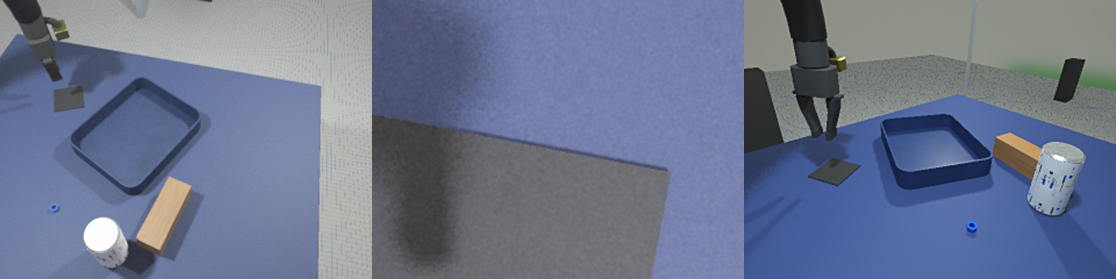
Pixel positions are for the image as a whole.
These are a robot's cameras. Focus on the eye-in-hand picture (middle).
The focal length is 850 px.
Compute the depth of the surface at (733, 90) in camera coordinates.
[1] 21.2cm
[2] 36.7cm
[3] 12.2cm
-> 1
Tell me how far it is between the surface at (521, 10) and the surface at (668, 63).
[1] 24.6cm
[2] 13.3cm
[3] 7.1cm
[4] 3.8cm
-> 4
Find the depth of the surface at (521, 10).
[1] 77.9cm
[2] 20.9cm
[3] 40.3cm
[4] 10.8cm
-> 2
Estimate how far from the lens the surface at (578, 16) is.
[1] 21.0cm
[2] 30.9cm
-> 1
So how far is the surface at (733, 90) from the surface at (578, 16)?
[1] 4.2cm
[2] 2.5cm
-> 1
